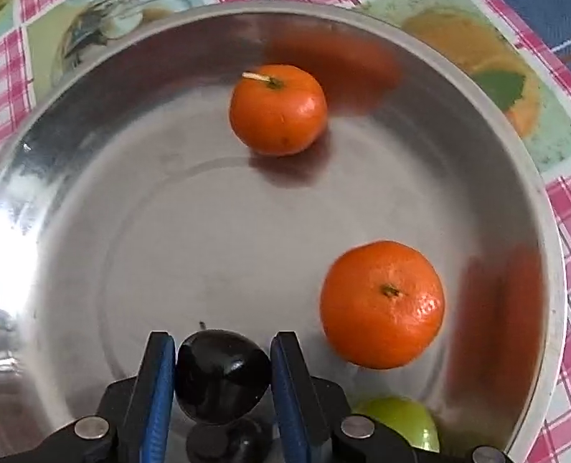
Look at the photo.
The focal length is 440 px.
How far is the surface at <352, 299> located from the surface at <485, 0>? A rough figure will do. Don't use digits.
seventeen centimetres
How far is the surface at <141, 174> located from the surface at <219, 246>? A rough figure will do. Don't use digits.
five centimetres
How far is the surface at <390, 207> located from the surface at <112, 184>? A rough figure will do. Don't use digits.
twelve centimetres
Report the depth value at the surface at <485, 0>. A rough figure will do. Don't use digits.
eighteen centimetres
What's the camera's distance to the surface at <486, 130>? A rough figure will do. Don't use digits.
thirteen centimetres
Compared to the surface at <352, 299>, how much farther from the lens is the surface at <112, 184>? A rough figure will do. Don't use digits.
six centimetres
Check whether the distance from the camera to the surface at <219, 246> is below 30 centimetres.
yes
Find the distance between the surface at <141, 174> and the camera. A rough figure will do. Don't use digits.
eighteen centimetres
